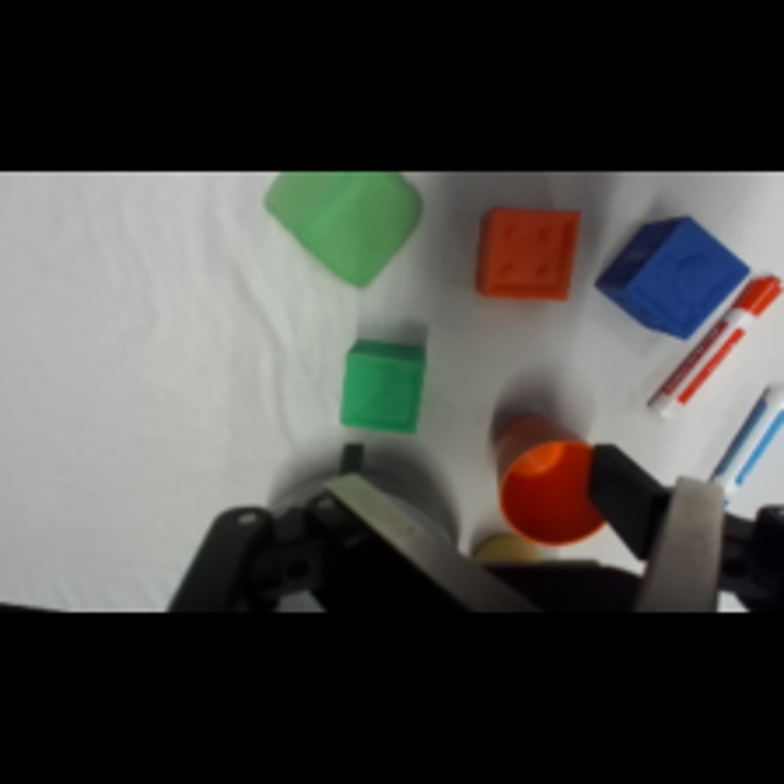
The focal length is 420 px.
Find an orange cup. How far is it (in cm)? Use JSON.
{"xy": [547, 488], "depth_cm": 35.9}
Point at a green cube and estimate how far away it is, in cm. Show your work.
Pixel: (383, 386)
Edges: (343, 380), (420, 388)
Size in pixels = √((420 − 343)² + (388 − 380)²) = 77 px
Real size ≈ 5.5 cm
Distance from the camera = focal length × real size ÷ size in pixels = 420 × 5.5 ÷ 77 = 30.0 cm
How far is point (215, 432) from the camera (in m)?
0.377
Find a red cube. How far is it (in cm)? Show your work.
Pixel: (530, 253)
Edges: (481, 252), (572, 257)
Size in pixels = √((572 − 481)² + (257 − 252)²) = 91 px
Real size ≈ 5.8 cm
Distance from the camera = focal length × real size ÷ size in pixels = 420 × 5.8 ÷ 91 = 26.8 cm
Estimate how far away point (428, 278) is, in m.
0.330
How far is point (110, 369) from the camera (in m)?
0.365
